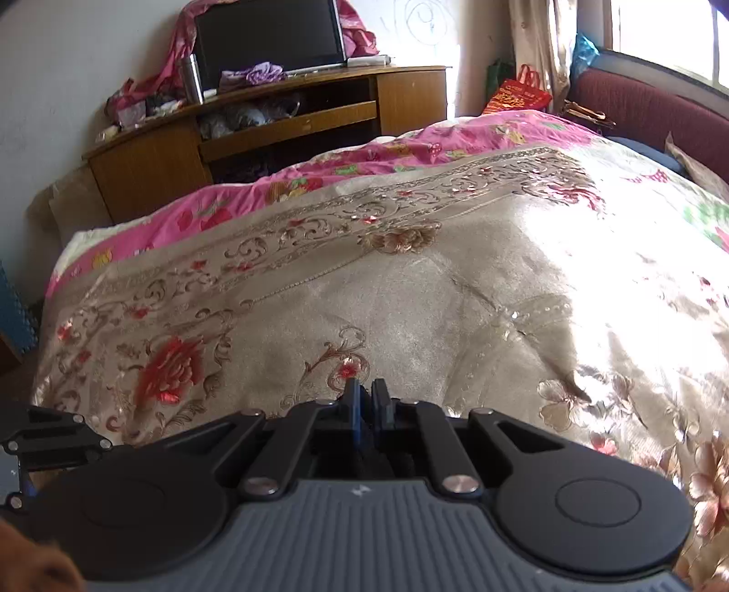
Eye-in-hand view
Find the depth of the point at (142, 71).
94 centimetres.
Need depth of the wooden cabinet at pixel (291, 132) from the camera.
102 centimetres.
Could you check which is nearer to the camera, the point at (217, 67) or the point at (552, 265)?
The point at (552, 265).
Give a pixel on the TV, and its distance along the optical axis in cm.
(269, 36), 104 centimetres
